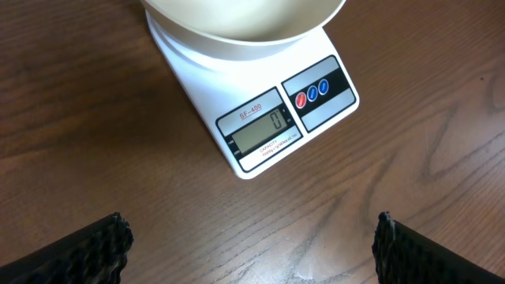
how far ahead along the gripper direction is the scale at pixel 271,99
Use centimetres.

16.0cm

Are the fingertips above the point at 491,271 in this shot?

yes

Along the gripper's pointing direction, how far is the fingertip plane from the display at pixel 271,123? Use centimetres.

15.0cm

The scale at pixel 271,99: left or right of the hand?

right

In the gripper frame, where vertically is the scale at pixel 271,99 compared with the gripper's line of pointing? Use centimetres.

up 0.3cm

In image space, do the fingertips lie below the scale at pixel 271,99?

yes

